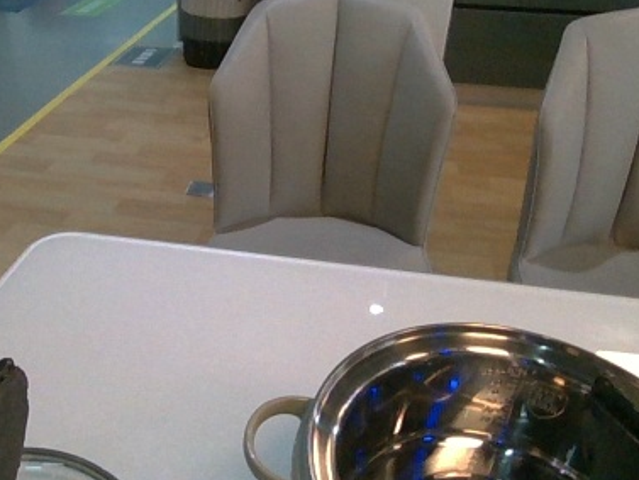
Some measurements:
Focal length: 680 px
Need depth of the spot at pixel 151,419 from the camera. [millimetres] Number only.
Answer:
575
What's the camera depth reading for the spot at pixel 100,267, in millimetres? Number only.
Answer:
763
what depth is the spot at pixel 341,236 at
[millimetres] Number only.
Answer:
1452
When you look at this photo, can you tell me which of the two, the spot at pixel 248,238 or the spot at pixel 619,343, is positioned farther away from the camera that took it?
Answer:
spot at pixel 248,238
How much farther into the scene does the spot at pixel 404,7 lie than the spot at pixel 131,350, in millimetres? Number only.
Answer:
710
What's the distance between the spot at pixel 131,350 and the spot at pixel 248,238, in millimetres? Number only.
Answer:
779
